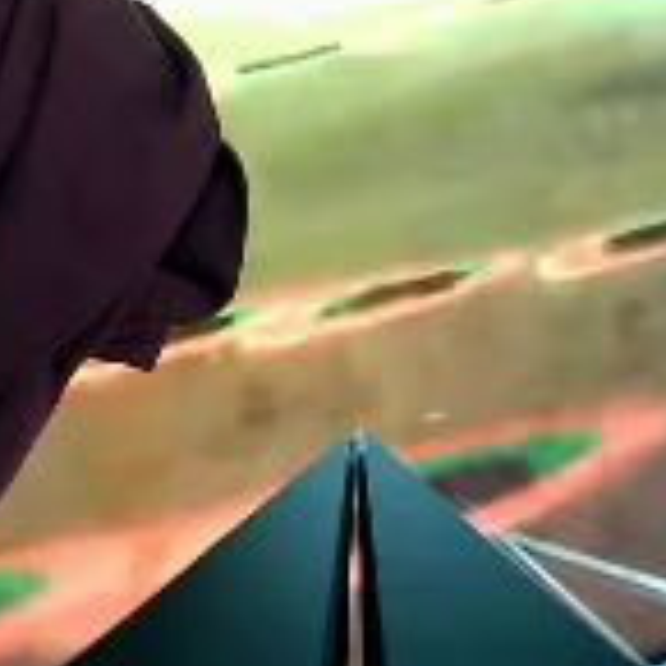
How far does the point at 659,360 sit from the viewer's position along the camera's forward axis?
415 millimetres

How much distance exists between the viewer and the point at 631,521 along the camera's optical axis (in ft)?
1.39

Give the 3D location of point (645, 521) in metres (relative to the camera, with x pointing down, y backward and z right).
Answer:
(0.072, -0.423, 0.120)

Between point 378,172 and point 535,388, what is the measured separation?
99mm

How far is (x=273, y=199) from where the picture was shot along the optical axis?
1.256 feet

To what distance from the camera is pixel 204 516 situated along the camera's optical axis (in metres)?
0.39

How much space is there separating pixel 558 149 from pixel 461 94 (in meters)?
0.04

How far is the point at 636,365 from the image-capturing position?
0.41 m

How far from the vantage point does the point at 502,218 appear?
0.40 m

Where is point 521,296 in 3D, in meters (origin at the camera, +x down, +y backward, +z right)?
(-0.013, -0.401, 0.069)

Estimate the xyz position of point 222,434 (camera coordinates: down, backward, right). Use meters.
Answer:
(0.036, -0.390, -0.039)

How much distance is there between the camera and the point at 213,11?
1.212 ft

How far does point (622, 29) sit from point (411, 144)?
0.289 feet

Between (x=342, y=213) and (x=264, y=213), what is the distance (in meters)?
0.03

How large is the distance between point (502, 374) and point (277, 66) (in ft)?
0.45

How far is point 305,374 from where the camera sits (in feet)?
1.29

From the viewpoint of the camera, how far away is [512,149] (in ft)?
1.29

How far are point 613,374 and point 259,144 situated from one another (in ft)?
0.51
